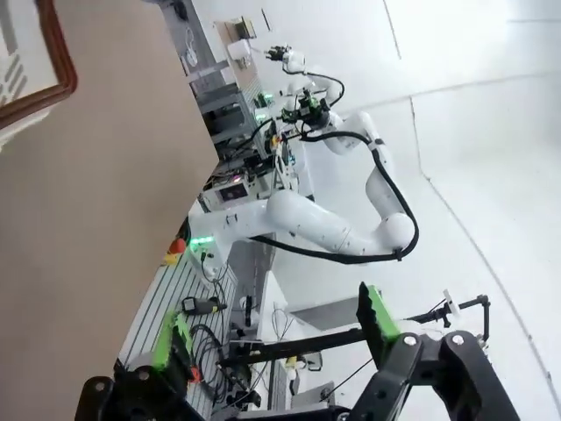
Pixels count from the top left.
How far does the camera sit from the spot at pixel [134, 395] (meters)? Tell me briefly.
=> Approximately 0.1 metres.
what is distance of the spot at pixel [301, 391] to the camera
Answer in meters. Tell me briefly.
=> 1.3 metres.
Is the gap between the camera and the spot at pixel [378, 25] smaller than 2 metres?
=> no
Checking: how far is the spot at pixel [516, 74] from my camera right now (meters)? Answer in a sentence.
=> I'd say 2.9 metres.
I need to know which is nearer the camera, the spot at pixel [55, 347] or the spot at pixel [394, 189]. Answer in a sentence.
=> That would be the spot at pixel [55, 347].
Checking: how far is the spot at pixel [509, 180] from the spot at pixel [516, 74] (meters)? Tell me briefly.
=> Looks like 1.4 metres.
